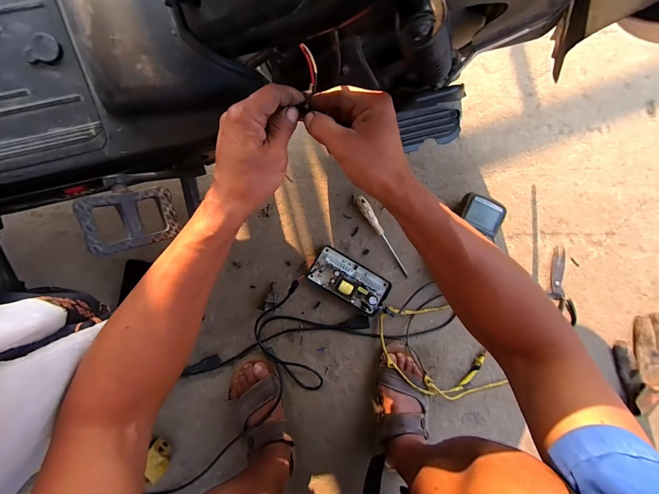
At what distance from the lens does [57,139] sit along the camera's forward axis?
32.3 cm

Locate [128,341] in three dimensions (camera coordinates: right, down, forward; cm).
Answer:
(-18.0, 8.5, 26.0)

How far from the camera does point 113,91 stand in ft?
0.962

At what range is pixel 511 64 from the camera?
647 millimetres

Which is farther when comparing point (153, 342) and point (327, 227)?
point (327, 227)

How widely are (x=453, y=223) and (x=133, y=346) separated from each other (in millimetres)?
327

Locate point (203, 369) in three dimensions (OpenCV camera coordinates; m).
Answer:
(-0.254, 0.247, 0.585)

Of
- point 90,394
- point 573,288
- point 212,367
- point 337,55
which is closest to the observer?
point 90,394

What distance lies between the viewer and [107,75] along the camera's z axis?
11.29 inches

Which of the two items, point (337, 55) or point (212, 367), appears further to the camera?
point (212, 367)

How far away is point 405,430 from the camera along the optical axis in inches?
21.32

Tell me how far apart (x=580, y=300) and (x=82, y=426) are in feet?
2.830

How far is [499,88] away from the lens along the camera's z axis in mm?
647

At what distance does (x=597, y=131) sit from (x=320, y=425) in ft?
2.924

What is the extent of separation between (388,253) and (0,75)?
0.611 meters

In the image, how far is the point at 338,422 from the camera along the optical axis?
0.613 meters

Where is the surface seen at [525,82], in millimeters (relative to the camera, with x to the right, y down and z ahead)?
(438, -369, 649)

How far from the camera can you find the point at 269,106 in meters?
0.277

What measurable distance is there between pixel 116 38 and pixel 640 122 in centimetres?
98.0

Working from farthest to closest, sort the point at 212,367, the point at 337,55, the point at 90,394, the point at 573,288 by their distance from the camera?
the point at 573,288
the point at 212,367
the point at 337,55
the point at 90,394

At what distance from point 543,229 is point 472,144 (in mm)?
251

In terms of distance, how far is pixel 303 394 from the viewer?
608mm

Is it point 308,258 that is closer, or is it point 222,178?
point 222,178
